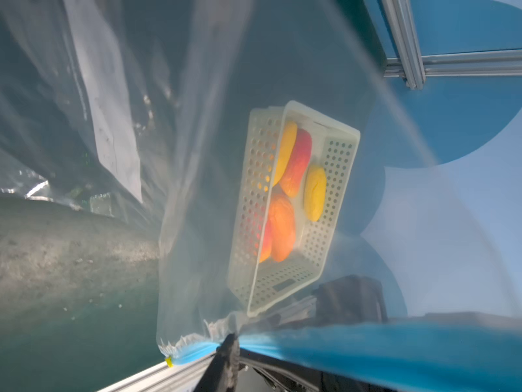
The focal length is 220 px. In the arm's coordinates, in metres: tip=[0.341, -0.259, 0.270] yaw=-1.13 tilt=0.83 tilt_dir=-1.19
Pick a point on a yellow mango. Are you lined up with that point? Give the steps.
Yellow mango: pixel (315, 191)
Going straight down, the gripper lands at: (111, 182)
Error right in the picture ~ 0.314 m
Error up in the picture ~ -0.096 m
Picture right, in the arm's axes = (cos(yaw), sin(yaw)) = (cos(-1.13), sin(-1.13)) = (0.427, -0.904)
Picture up, in the arm's axes = (-sin(yaw), cos(yaw)) = (0.904, 0.427)
Move = error right * picture right + error up * picture up = 0.314 * (0.427, -0.904) + (-0.096) * (0.904, 0.427) = (0.047, -0.325) m
Goal = tip + move = (0.341, -0.259) + (0.047, -0.325) = (0.388, -0.584) m
Length of the move = sqrt(0.047**2 + (-0.325)**2) = 0.328 m
Lined up (within 0.02 m)? 0.328 >= 0.02, so no
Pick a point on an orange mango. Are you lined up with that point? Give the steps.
Orange mango: pixel (289, 184)
Going straight down, the gripper lands at: (111, 182)
Error right in the picture ~ 0.244 m
Error up in the picture ~ -0.064 m
Picture right, in the arm's axes = (cos(yaw), sin(yaw)) = (cos(-1.13), sin(-1.13)) = (0.427, -0.904)
Picture up, in the arm's axes = (-sin(yaw), cos(yaw)) = (0.904, 0.427)
Move = error right * picture right + error up * picture up = 0.244 * (0.427, -0.904) + (-0.064) * (0.904, 0.427) = (0.046, -0.248) m
Goal = tip + move = (0.341, -0.259) + (0.046, -0.248) = (0.387, -0.507) m
Length of the move = sqrt(0.046**2 + (-0.248)**2) = 0.252 m
Lined up (within 0.02 m)? 0.252 >= 0.02, so no
